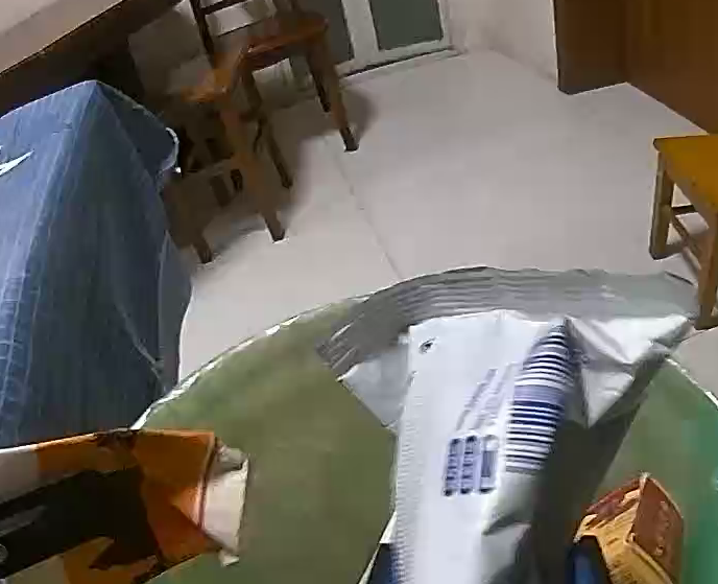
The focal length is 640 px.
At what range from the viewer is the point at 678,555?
17.4 centimetres

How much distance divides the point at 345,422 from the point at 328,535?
0.051m

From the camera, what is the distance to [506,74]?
212.5cm

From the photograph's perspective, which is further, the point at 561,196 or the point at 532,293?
the point at 561,196

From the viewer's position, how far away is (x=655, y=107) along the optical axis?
174.8 centimetres

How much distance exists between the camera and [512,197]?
4.975ft

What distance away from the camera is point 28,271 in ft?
1.180

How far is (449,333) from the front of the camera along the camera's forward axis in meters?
0.120

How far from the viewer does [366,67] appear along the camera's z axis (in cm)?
238.8

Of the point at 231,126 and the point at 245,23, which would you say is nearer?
the point at 231,126

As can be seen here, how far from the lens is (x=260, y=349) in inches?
9.55

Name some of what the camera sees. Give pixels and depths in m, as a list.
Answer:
- bench [65, 303]: 0.369 m
- small brown box [639, 538]: 0.182 m
- white wrapper [482, 554]: 0.090 m

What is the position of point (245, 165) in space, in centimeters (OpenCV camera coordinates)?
(-29.2, -32.3, 159.6)

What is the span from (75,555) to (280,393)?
13.3 cm

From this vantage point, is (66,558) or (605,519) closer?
(66,558)

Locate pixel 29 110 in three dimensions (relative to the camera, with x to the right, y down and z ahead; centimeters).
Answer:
(-38.3, -22.1, 65.0)

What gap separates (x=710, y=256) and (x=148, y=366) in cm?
88.7

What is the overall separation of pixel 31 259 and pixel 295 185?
1475 millimetres
